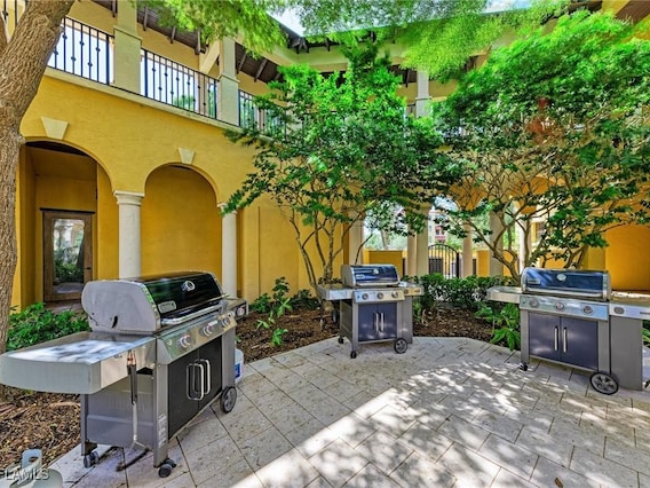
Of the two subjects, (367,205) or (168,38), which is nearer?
(367,205)

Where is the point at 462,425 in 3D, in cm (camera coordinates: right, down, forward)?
(117, 154, 254)

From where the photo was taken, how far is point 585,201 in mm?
4122

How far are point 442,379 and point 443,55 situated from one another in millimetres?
5832

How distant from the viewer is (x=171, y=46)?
8.77 meters

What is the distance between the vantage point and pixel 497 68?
443 cm

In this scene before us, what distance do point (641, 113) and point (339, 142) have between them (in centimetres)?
419

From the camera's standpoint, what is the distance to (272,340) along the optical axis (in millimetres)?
4678

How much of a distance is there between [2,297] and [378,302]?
3.83m

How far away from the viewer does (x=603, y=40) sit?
423 cm

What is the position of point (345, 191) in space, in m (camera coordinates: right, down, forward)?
(0.35, -0.90, 5.27)

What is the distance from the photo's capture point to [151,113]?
5.59 metres

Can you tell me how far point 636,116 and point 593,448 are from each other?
14.6 feet

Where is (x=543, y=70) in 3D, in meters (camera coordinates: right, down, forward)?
(3.01, -2.39, 4.11)

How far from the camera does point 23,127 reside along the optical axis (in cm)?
436

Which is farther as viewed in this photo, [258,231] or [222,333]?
[258,231]

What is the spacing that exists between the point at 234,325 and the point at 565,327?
3559 mm

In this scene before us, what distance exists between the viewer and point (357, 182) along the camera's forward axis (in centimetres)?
550

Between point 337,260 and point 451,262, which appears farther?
point 451,262

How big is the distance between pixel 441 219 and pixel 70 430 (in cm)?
554

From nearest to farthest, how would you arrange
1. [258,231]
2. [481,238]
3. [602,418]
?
[602,418] → [481,238] → [258,231]

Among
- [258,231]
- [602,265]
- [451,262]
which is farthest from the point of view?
[451,262]

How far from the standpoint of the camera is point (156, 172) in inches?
288
